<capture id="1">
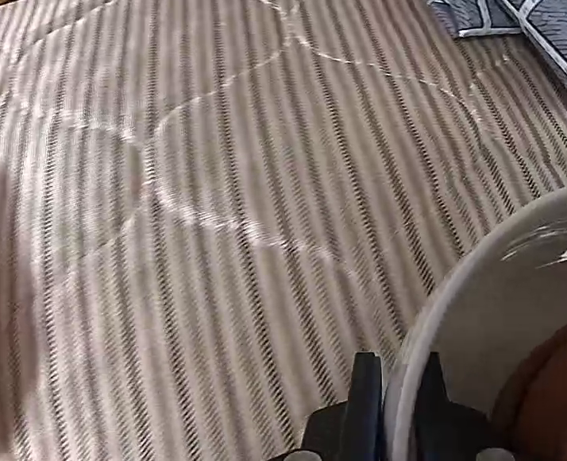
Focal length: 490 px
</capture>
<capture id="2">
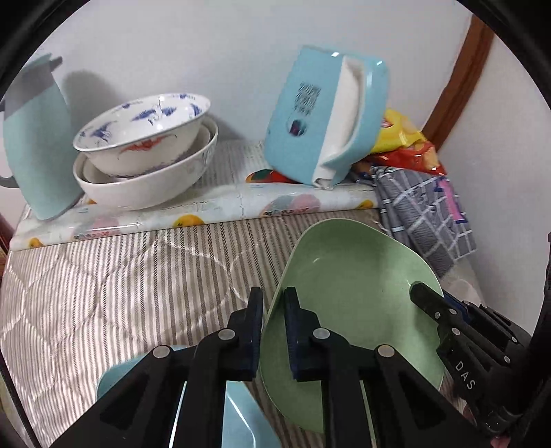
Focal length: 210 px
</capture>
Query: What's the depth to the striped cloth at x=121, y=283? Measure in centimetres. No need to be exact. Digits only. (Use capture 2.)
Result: 18
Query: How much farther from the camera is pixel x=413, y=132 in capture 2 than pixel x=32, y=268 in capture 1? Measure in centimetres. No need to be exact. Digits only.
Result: 14
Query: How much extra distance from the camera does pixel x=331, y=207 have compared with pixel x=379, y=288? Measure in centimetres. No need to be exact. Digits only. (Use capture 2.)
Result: 12
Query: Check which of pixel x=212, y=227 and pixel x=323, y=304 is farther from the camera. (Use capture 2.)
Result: pixel x=212, y=227
